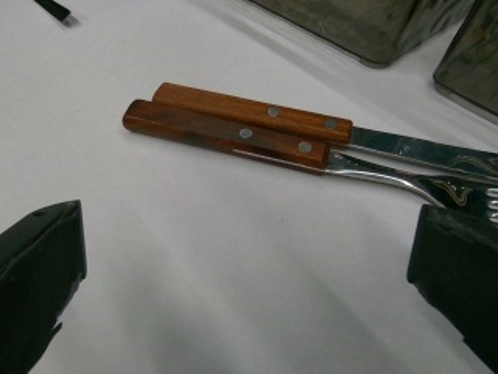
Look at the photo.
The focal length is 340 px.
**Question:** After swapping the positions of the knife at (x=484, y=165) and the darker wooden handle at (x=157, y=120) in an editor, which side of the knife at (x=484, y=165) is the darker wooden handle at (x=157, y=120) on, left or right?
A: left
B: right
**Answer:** B

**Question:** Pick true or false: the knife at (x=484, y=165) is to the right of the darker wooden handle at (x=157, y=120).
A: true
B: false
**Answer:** A

